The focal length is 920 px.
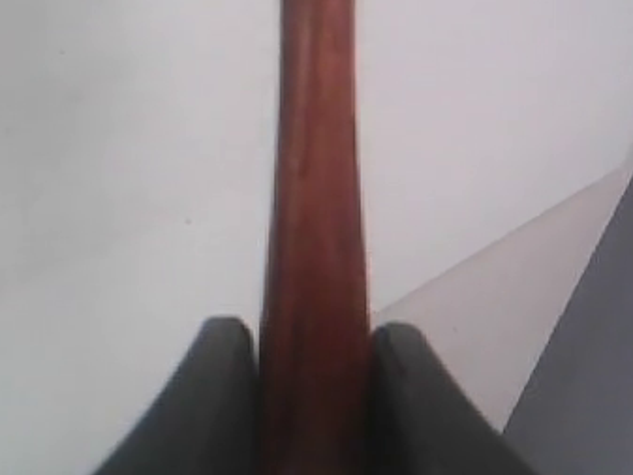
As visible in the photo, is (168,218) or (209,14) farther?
(168,218)

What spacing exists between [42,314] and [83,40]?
0.11 m

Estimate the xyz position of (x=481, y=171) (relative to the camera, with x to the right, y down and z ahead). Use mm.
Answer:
(88, -35, 494)

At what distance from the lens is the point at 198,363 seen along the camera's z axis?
107 millimetres

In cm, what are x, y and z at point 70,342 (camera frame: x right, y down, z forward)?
(-9.4, 4.0, 35.8)

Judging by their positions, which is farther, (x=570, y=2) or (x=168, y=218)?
(x=570, y=2)

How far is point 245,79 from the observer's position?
0.33 m

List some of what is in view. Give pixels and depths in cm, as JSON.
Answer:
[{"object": "spoon", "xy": [316, 94], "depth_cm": 10.7}]

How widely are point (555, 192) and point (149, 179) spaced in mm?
326

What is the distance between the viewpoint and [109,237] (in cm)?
33.2

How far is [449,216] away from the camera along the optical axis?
0.50 m

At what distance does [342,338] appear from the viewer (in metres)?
0.11

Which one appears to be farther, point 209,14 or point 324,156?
point 209,14

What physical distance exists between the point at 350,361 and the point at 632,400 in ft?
3.54

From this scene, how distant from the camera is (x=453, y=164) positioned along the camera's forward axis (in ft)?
1.53

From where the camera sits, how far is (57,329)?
347 millimetres

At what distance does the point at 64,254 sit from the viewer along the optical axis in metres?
0.32

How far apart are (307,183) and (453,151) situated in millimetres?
359
